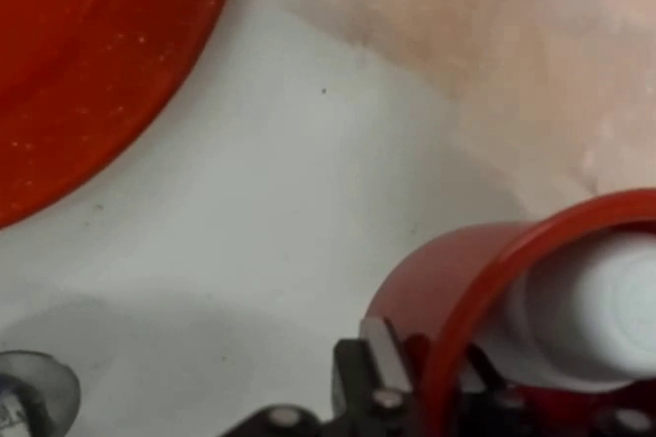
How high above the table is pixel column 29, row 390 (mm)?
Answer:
23
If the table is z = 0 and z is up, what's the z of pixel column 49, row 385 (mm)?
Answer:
24
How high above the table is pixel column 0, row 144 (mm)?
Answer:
16
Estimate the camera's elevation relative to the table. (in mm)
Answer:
276
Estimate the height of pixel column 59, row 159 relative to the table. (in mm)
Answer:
21
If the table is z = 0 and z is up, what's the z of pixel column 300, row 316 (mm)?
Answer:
0
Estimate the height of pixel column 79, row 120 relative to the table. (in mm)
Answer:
19
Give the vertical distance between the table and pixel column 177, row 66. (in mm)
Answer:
23
